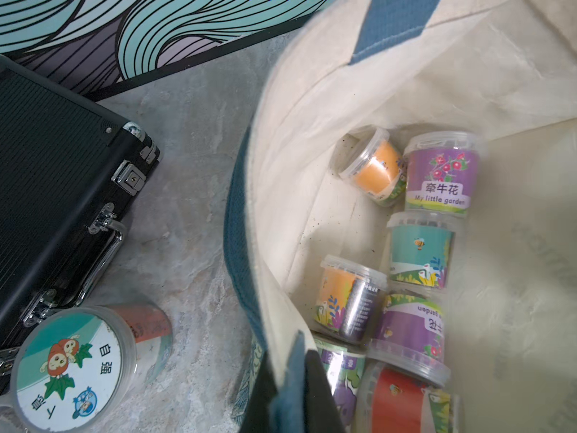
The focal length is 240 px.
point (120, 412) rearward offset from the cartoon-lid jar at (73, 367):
0.065 metres.
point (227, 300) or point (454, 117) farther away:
Point (227, 300).
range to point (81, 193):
0.239 metres.
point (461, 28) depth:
0.134 metres.
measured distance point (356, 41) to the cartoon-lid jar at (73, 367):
0.266 metres.
